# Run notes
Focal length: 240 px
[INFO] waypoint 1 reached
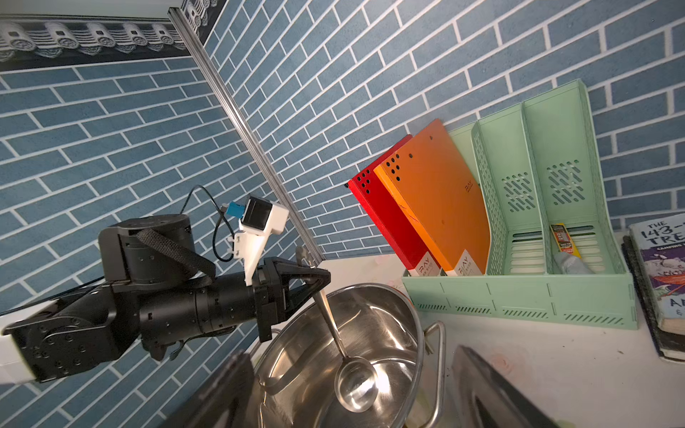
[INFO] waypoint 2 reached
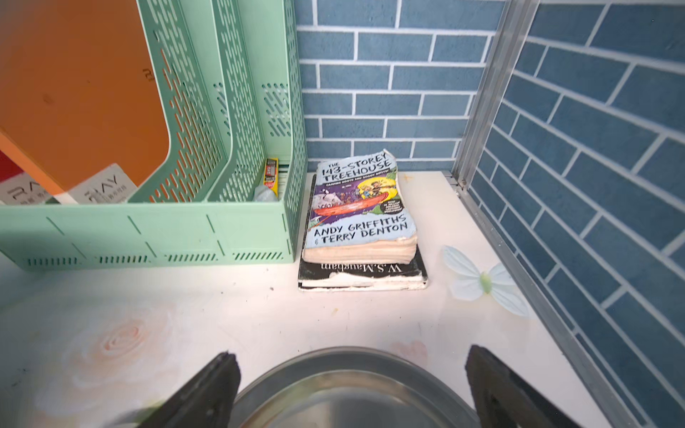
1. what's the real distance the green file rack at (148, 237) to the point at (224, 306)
12.2 cm
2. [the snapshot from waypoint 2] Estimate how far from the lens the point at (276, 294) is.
28.5 cm
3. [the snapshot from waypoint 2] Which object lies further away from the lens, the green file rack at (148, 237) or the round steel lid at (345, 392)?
the green file rack
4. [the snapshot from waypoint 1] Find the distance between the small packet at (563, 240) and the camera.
47.5 cm
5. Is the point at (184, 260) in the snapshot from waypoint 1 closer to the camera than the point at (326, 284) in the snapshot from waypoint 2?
yes
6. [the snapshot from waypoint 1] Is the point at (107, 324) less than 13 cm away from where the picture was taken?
no
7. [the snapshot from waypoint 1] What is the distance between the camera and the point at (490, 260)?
44.3 cm
